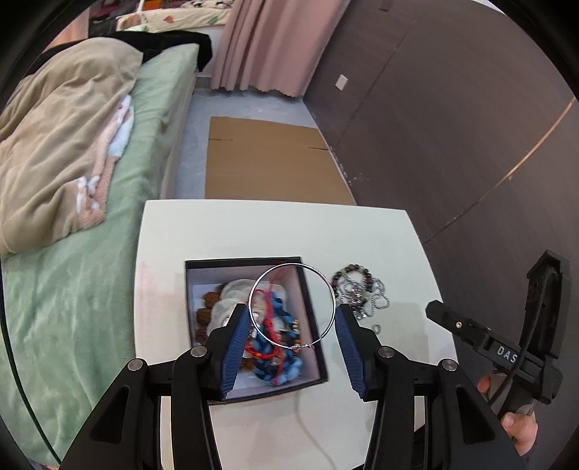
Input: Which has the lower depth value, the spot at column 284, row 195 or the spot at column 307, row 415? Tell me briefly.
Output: The closer one is the spot at column 307, row 415.
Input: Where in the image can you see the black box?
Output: column 311, row 315
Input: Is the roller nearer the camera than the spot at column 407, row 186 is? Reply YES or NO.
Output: There isn't a roller in this view.
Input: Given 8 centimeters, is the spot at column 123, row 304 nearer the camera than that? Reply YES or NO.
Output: NO
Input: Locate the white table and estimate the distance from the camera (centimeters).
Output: column 253, row 228, 27.3 centimeters
